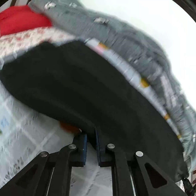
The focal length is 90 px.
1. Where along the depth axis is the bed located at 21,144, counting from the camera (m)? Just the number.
0.070
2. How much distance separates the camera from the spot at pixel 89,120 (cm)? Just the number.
13.5
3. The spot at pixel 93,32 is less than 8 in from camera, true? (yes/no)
No.
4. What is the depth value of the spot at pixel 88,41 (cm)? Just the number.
33.9
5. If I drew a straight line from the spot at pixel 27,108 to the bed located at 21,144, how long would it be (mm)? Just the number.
51
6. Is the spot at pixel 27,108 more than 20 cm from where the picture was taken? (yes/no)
No.
